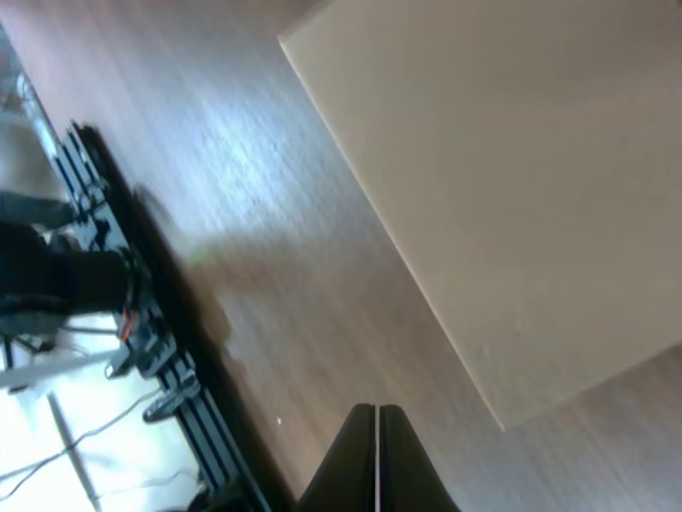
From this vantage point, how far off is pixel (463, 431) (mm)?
Around 311 mm

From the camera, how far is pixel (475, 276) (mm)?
Around 199 mm

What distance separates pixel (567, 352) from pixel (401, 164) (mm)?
Around 110 mm

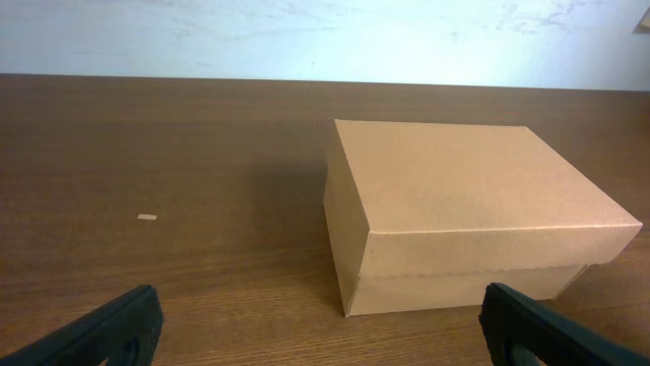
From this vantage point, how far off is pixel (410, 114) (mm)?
Around 548 mm

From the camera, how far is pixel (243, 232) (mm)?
Around 313 mm

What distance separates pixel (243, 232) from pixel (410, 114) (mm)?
Around 360 mm

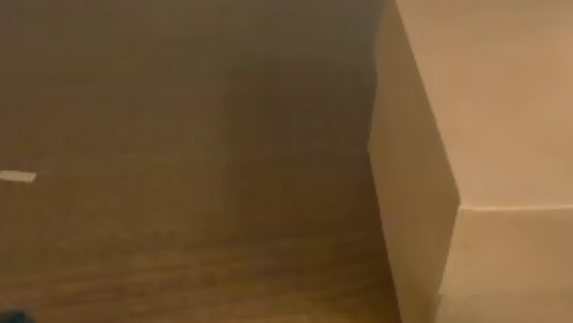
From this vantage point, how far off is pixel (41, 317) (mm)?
Around 280 mm

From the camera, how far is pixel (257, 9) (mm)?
Around 454 mm

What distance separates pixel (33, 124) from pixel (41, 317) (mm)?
Around 121 mm

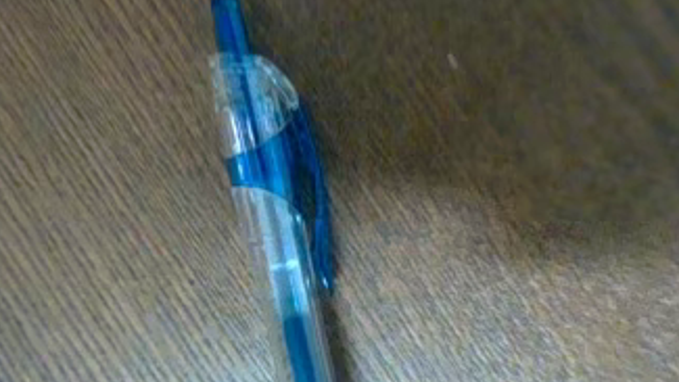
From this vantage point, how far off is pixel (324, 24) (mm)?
Around 124 mm

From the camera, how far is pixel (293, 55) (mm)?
Around 125 mm

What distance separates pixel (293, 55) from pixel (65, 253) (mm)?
Around 60 mm

